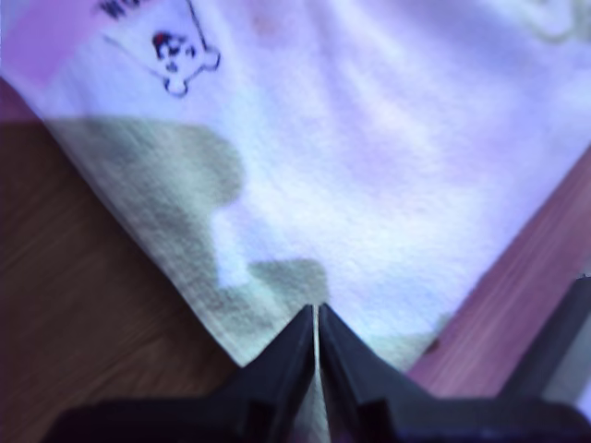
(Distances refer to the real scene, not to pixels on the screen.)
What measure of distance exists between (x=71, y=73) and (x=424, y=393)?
0.139 metres

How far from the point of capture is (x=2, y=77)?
0.141 m

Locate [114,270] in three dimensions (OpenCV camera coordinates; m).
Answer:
(-0.064, 0.015, 0.143)

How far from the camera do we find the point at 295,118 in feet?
0.518

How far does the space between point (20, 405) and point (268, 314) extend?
0.269 feet

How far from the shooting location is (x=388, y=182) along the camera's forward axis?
167 mm

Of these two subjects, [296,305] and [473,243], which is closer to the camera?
[296,305]

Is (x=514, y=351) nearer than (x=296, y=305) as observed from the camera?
No

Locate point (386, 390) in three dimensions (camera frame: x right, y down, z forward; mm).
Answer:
(16, 32, 81)

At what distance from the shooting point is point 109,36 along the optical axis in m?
0.137

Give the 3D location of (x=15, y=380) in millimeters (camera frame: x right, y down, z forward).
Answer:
(-90, 48, 131)

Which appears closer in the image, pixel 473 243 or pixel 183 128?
pixel 183 128

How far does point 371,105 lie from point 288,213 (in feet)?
0.185

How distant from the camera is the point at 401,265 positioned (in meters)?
0.164

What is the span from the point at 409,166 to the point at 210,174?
8.0 cm

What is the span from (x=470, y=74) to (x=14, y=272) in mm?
190

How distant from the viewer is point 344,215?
0.527 feet

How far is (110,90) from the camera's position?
0.137 metres

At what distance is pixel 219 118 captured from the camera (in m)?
0.148

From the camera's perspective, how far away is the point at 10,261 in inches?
5.34

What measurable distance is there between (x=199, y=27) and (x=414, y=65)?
0.287 feet
